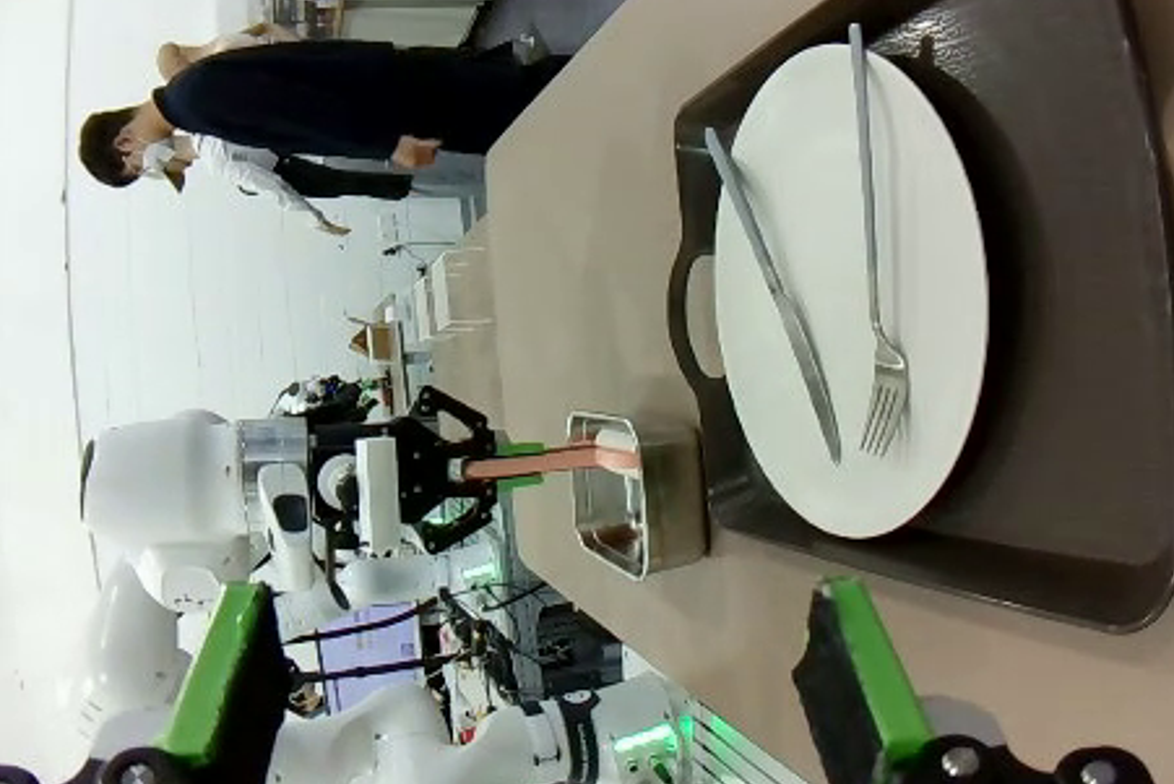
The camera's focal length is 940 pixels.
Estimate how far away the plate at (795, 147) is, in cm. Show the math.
True span ≈ 23.8 cm
Edge pixels: (852, 84), (852, 537)
Span in the image = 537 - 84 = 453 px
Distance from the camera = focal length × true span / span in the image = 940 × 23.8 / 453 = 49.4 cm
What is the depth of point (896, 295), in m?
0.442
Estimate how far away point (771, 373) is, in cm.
56.4
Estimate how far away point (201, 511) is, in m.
0.641
